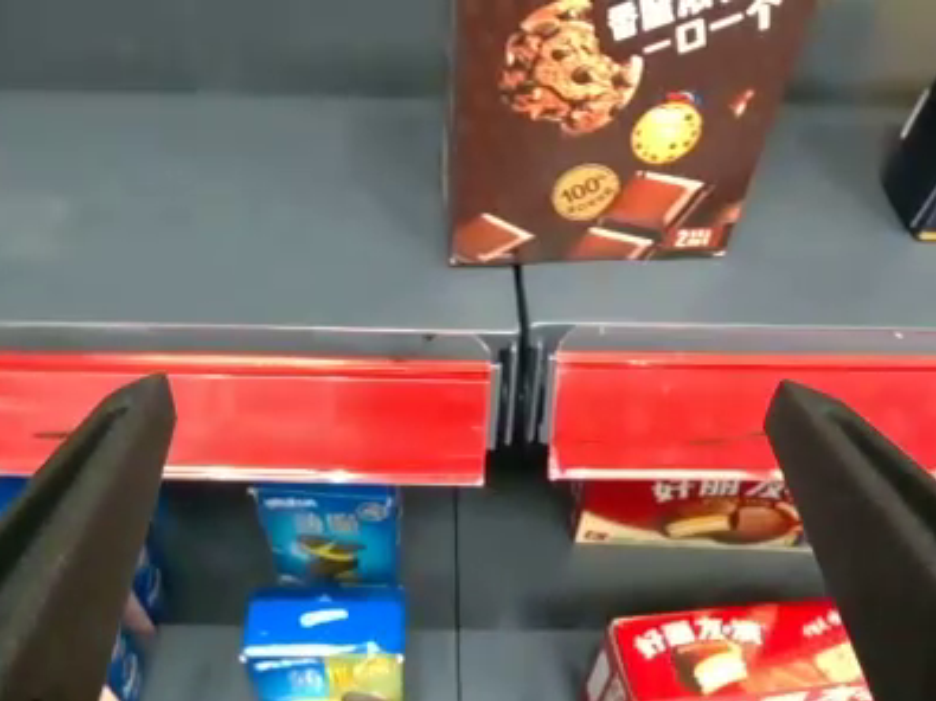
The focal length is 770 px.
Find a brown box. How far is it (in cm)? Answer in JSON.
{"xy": [617, 95], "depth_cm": 22.0}
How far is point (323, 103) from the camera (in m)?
0.32
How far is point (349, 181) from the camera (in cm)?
28.8
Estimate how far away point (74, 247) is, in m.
0.27
